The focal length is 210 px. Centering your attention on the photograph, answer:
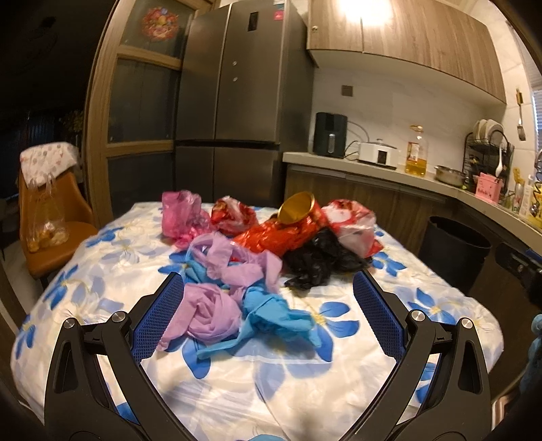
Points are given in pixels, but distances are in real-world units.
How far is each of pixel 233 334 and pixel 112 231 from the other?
1.194ft

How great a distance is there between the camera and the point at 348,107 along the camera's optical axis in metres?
1.32

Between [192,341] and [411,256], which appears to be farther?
[411,256]

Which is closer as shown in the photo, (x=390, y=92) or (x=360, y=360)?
(x=360, y=360)

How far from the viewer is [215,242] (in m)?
0.27

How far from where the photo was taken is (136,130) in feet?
3.22

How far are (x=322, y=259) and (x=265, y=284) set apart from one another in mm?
98

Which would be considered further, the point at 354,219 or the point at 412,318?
the point at 354,219

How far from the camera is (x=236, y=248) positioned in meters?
0.28

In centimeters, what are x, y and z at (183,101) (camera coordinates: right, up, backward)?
(-54.1, 72.6, -108.5)

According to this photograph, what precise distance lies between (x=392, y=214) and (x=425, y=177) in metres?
0.48

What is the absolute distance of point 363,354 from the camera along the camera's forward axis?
0.18m

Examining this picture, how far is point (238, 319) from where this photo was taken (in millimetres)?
185

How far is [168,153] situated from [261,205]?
29.67 inches

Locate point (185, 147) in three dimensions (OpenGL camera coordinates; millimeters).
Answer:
(-519, 432, -1169)

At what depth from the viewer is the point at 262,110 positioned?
2.997ft

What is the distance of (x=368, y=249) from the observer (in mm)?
282
